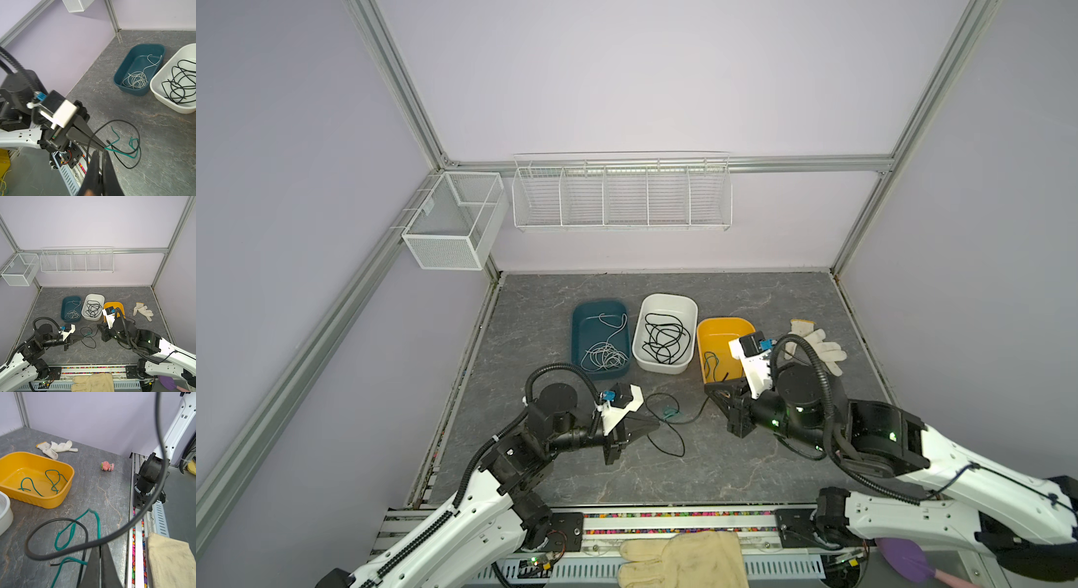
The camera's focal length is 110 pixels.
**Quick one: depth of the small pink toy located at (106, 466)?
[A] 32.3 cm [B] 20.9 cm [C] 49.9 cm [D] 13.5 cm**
C

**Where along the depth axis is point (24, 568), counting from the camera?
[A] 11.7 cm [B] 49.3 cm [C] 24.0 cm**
C

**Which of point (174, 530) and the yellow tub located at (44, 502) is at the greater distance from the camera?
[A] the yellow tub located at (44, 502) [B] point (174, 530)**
B

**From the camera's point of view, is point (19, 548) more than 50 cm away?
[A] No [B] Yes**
A

